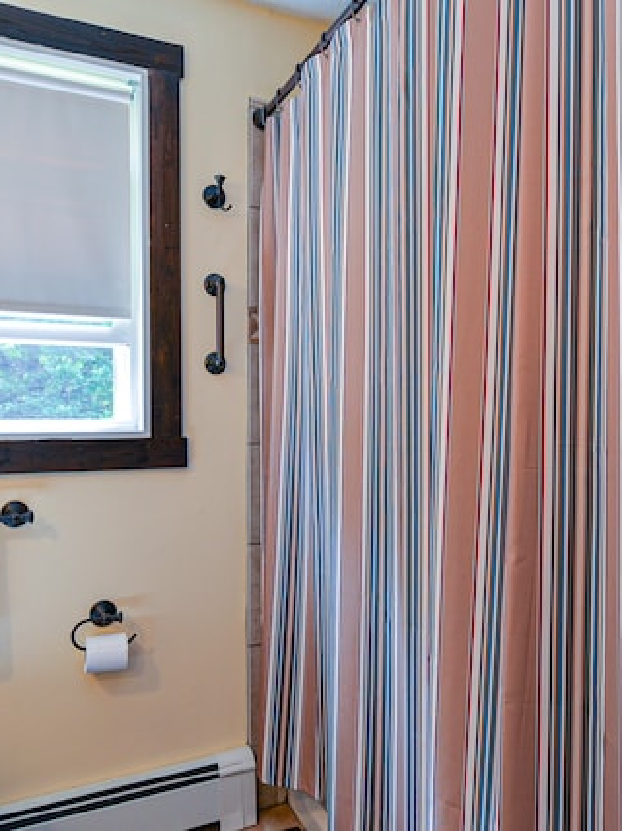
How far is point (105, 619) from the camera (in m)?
1.627
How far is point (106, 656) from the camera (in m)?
1.565
